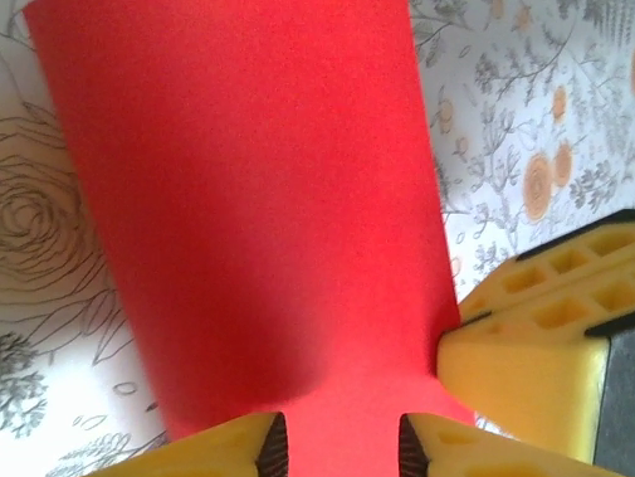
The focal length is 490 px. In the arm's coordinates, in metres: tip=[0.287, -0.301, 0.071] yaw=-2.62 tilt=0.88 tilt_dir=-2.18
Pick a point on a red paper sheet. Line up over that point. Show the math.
Red paper sheet: pixel (242, 112)
Going straight down, the gripper lands at: (288, 411)
Gap right in the image ≈ -0.011 m
Gap up in the image ≈ 0.061 m
Image right, in the arm's axes = (cos(yaw), sin(yaw)) = (cos(-2.62), sin(-2.62)) = (-0.867, -0.498)
Image up, in the arm's axes = (-sin(yaw), cos(yaw)) = (0.498, -0.867)
Move = gap right * image right + gap up * image up = -0.011 * (-0.867, -0.498) + 0.061 * (0.498, -0.867) = (0.040, -0.047) m
Target = tip + move = (0.287, -0.301) + (0.040, -0.047) = (0.327, -0.348) m
Length of the move = sqrt(0.040^2 + (-0.047)^2) = 0.062 m
Lined up already (within 0.02 m)? 0.062 >= 0.02, so no
